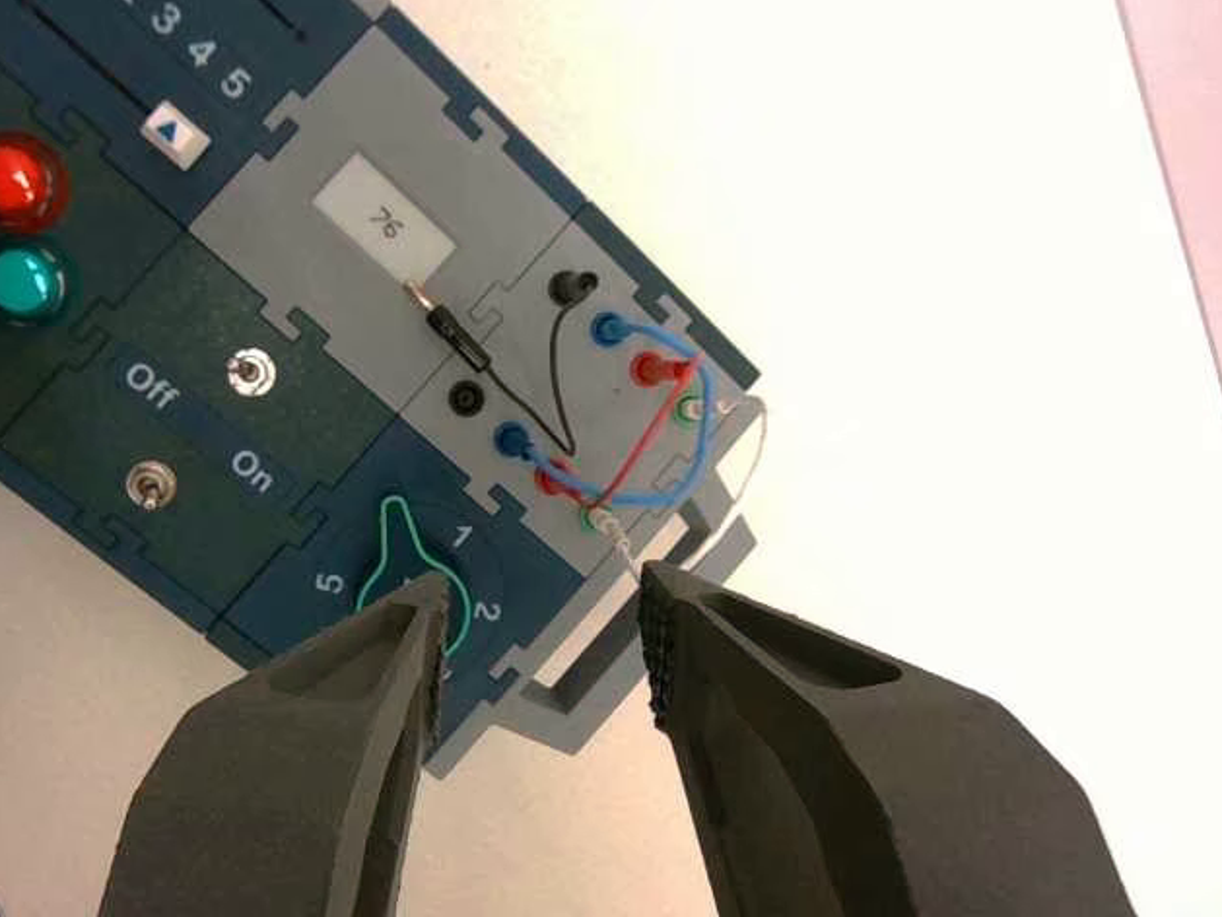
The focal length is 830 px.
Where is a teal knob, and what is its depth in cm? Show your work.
Position in the image: (26, 280)
Endpoints: (25, 245), (25, 321)
Apparent size = 321 - 245 = 76 px
True size: about 2.5 cm
Depth = focal length * true size / apparent size = 830 * 2.5 / 76 = 27.3 cm
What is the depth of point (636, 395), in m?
0.33
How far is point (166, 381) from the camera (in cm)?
29.3
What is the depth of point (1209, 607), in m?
0.49
